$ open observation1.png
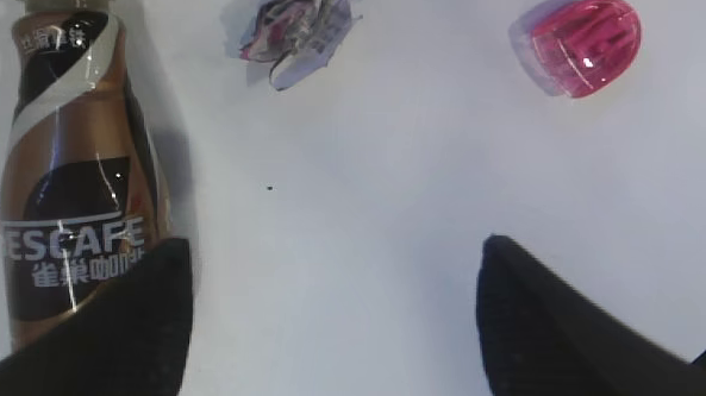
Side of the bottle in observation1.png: left.
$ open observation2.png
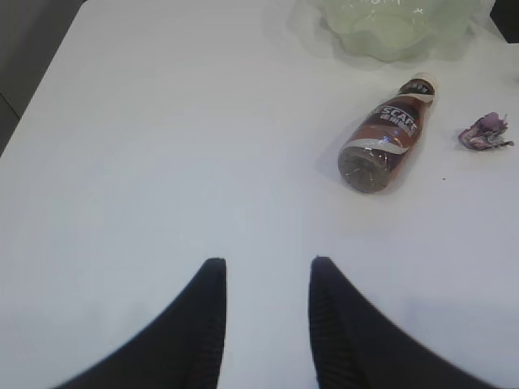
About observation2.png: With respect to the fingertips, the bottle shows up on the right side of the frame.
